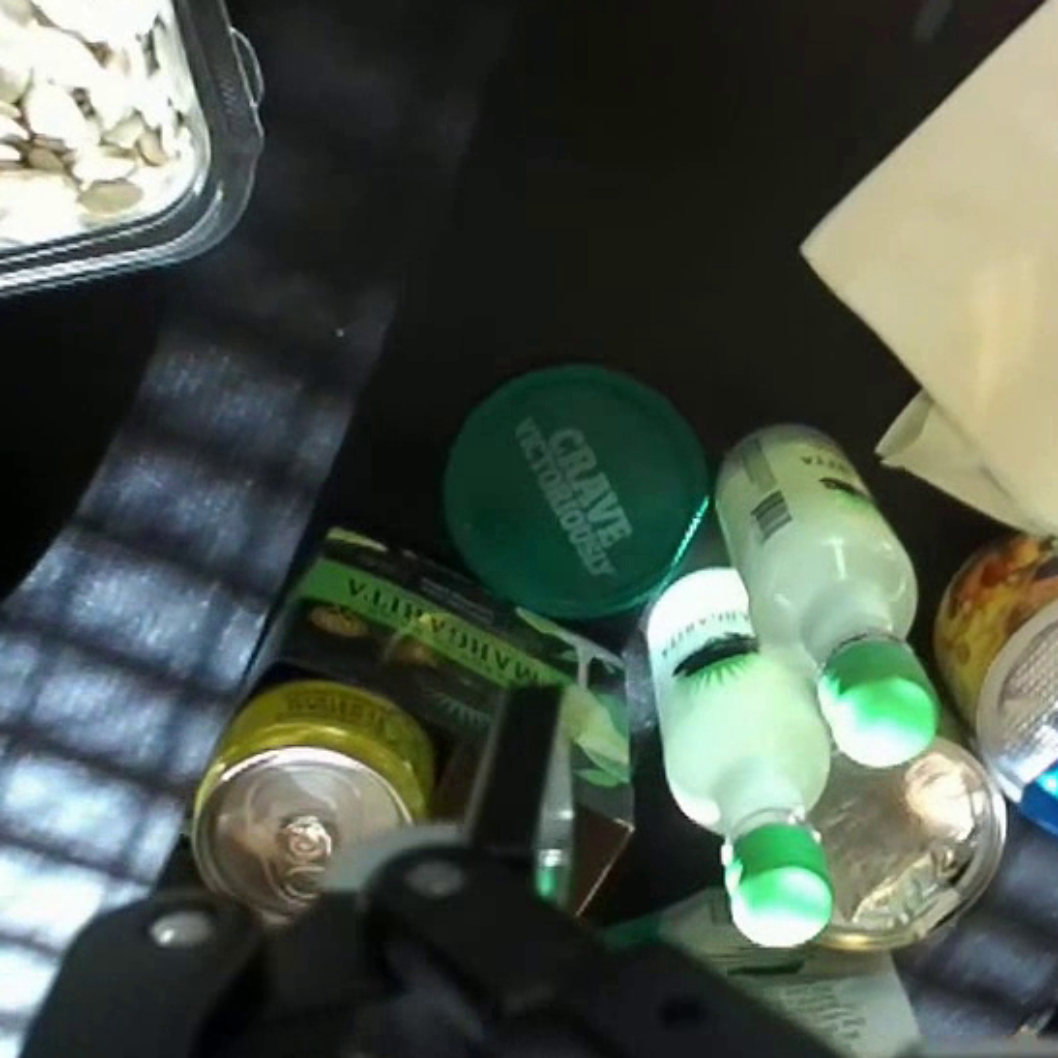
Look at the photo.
(1) How wide do my fingers need to spread to hold the can at (x=316, y=784)? Tell me briefly.
Solution: Roughly 6 cm.
